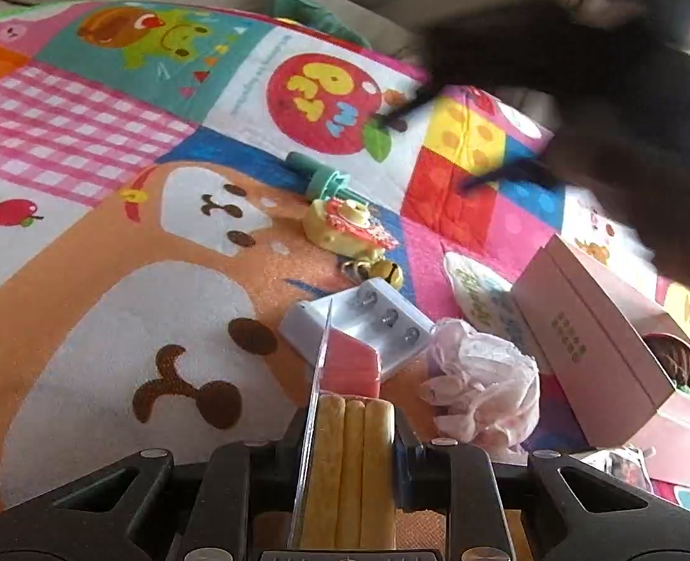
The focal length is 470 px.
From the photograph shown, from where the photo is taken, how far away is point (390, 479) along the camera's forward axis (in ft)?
0.329

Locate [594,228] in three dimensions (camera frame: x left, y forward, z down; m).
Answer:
(-0.316, 0.537, -0.070)

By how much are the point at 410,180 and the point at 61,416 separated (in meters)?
0.387

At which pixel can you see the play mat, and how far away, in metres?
(62, 284), 0.168 metres

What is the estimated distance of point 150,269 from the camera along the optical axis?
0.657 ft

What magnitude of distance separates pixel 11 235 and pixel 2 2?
1.289 metres

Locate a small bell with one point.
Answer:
[388, 271]

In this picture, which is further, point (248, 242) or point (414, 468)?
point (248, 242)

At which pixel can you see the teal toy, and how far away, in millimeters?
(322, 177), 336 millimeters

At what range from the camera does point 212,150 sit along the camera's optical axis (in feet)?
1.170

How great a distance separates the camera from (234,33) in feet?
1.440

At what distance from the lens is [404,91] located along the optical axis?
0.483m

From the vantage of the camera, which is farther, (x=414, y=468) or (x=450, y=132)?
(x=450, y=132)

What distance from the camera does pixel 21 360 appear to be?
0.129m

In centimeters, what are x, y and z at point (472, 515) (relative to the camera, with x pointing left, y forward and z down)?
(-2.1, 6.9, 3.9)

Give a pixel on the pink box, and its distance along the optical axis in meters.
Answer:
[596, 334], 0.286 meters

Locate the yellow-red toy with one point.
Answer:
[351, 225]

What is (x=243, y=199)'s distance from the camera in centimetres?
30.2

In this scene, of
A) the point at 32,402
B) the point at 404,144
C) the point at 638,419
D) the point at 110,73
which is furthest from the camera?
the point at 404,144

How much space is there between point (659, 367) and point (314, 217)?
22.9cm

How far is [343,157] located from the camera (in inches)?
16.91

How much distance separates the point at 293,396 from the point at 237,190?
177 millimetres
